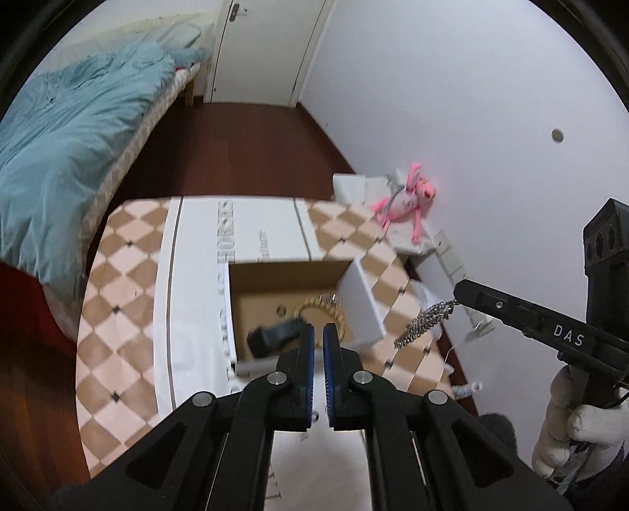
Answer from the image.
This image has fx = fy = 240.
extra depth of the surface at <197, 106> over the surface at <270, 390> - 1.57 m
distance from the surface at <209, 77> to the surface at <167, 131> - 0.79 m
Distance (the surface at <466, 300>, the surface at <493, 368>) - 0.82 m
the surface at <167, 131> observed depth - 1.28 m
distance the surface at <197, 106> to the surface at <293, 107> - 0.98 m
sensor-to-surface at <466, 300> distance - 0.15 m
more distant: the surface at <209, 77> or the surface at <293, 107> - the surface at <293, 107>
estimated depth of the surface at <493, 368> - 0.65 m
